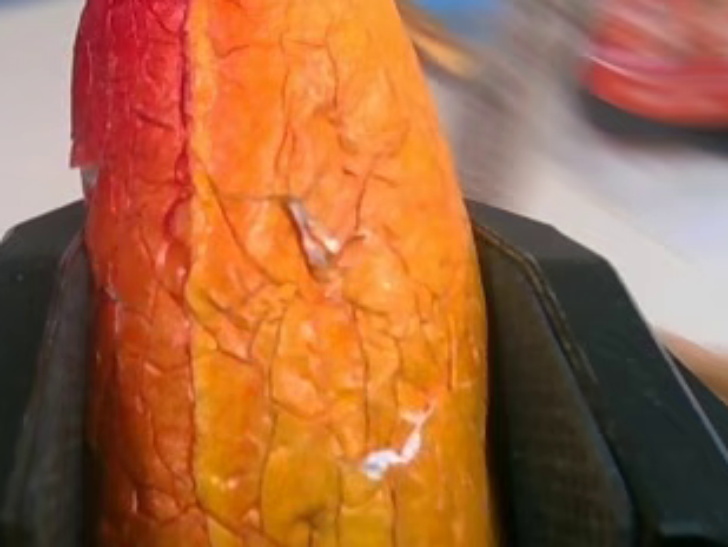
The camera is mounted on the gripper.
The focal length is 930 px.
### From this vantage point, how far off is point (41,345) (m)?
It's about 0.063 m away.

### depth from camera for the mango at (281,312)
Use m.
Depth: 0.066 m.

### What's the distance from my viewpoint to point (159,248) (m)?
0.067 m or so.

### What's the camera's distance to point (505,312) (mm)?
Looks like 77 mm.

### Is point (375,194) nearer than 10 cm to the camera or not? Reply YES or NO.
YES

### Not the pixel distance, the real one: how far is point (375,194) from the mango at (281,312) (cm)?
approx 1.2 cm

